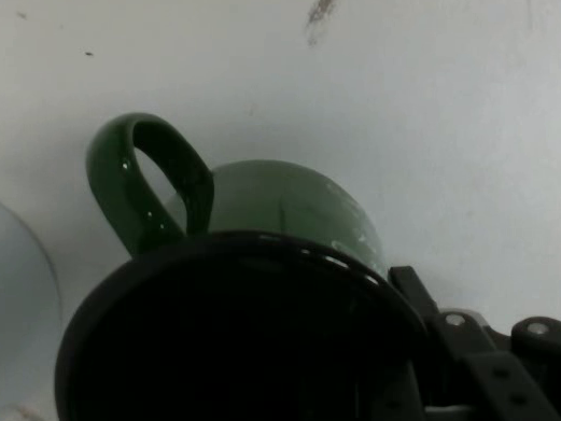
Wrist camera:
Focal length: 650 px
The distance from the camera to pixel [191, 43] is 0.251 meters.
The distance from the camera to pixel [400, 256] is 0.253 meters.
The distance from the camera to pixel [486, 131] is 0.244 meters.
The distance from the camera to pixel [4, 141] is 0.261 meters.
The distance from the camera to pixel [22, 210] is 0.263 meters.
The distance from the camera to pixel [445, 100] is 0.244 meters.
